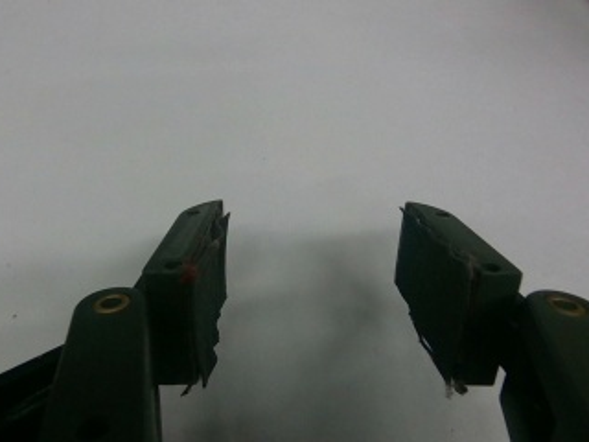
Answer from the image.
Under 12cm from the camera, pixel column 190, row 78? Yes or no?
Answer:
no
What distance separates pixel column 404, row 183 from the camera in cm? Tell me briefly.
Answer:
It's 14.4cm away.
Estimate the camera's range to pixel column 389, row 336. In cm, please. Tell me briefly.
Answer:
Depth: 11.3cm.
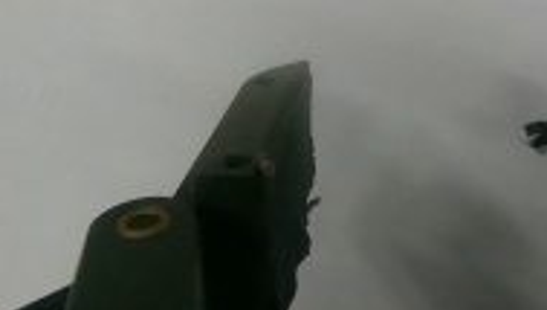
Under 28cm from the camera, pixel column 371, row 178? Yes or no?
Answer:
yes
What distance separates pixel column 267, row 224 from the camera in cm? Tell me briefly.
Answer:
It's 7.6cm away.
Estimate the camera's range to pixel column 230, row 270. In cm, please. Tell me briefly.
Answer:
Depth: 7.8cm.
